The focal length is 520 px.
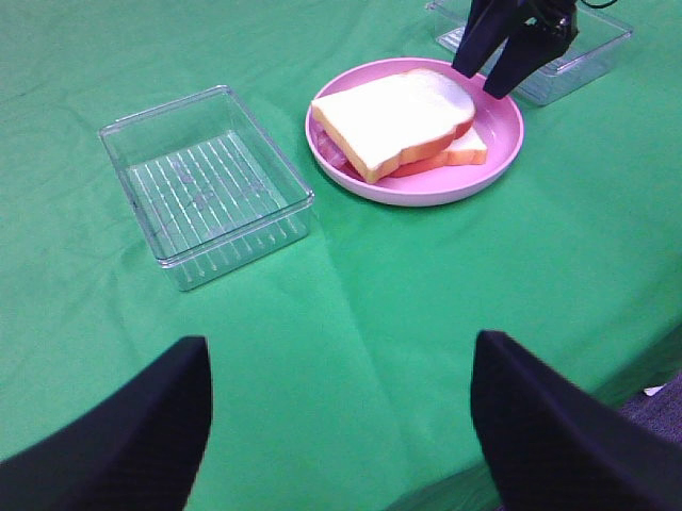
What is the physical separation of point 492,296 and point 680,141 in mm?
284

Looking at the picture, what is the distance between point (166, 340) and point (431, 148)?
0.277 meters

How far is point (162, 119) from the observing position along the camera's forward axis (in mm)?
517

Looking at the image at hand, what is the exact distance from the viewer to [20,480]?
0.065m

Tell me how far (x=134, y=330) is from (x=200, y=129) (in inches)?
8.99

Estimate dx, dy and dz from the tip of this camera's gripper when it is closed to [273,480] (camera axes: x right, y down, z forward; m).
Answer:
(-0.041, 0.125, 0.213)

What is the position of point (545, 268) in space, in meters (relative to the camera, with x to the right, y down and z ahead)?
(0.169, 0.030, 0.433)

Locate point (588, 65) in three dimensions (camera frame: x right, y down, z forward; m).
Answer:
(0.268, -0.179, 0.570)

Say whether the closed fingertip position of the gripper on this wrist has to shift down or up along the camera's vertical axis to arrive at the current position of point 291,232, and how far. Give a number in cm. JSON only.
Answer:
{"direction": "up", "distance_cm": 3.1}

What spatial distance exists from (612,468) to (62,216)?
1.678ft

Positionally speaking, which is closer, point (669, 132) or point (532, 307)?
point (532, 307)

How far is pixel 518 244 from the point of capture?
45.1 centimetres

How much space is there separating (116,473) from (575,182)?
1.637ft

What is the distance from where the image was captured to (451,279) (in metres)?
0.428

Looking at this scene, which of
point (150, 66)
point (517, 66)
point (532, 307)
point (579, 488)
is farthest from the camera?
point (150, 66)

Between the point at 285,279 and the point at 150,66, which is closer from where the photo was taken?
the point at 285,279

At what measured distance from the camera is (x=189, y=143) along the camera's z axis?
546 mm

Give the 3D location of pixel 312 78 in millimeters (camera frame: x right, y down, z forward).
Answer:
(-31, -182, 622)

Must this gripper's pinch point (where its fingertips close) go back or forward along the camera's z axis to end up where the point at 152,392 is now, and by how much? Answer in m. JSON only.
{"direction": "back", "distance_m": 0.031}

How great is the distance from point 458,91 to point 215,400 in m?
0.357

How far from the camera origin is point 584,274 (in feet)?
1.406

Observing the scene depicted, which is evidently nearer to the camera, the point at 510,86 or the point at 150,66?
the point at 510,86

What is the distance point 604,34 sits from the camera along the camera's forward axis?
1.976 feet

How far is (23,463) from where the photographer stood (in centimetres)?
7.0

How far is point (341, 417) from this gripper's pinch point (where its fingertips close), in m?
0.255

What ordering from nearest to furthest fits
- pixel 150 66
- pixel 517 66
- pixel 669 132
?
pixel 517 66
pixel 669 132
pixel 150 66

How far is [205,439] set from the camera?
11.5cm
